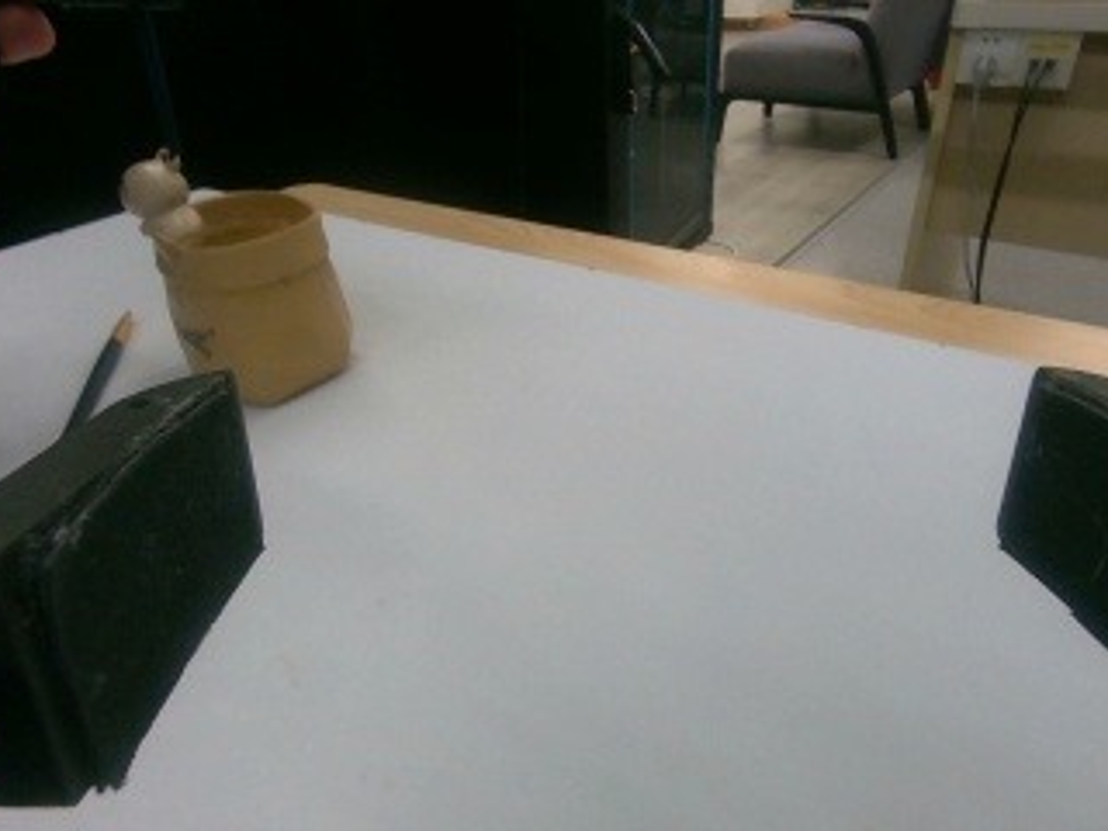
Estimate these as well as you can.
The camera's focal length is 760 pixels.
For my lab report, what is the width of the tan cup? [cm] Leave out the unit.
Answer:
7.2
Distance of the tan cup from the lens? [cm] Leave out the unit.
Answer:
31.8
